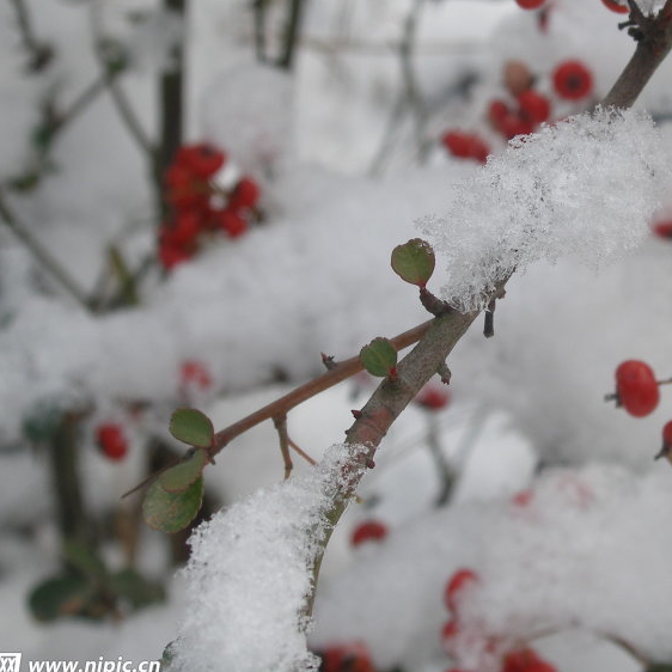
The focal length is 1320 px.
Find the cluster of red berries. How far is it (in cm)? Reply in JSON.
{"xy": [521, 107], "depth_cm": 25.9}
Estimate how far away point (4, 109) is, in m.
0.36
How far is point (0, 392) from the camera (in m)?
0.27
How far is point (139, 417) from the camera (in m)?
0.28
